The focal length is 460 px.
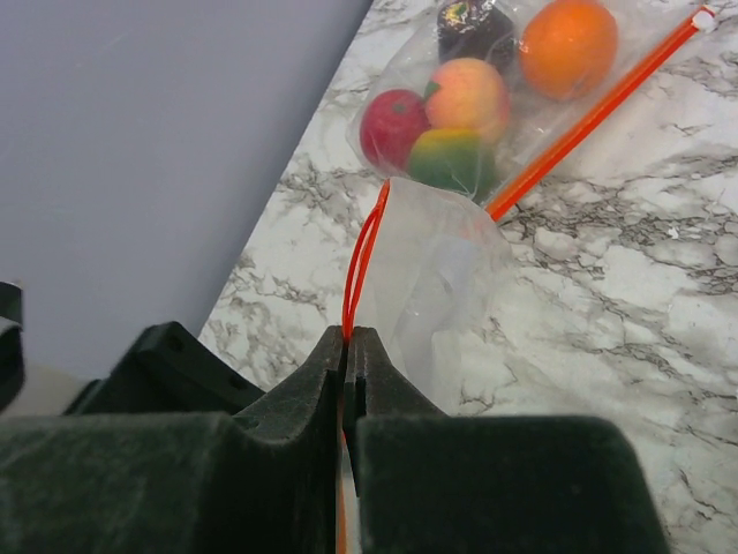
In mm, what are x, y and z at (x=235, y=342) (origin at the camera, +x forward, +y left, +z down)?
(558, 167, 77)

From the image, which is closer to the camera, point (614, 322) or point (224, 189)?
point (614, 322)

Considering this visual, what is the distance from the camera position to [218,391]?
0.661 feet

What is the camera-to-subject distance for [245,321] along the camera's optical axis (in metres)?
0.56

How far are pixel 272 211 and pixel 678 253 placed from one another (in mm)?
454

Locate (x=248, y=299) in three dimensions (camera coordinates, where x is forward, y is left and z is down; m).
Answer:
(0.571, 0.154, 0.025)

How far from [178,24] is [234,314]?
33.8 centimetres

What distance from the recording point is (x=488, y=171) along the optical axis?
0.37 m

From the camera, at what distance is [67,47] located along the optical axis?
1.433 feet

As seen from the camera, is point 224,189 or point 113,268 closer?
point 113,268

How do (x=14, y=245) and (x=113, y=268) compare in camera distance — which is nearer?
(x=14, y=245)

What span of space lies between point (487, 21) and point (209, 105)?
1.115 feet

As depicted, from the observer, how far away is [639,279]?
332mm

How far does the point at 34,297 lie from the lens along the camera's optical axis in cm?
48.9

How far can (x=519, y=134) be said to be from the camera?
424 mm

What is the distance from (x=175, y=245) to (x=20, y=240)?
0.535 feet

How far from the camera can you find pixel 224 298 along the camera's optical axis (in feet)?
1.97
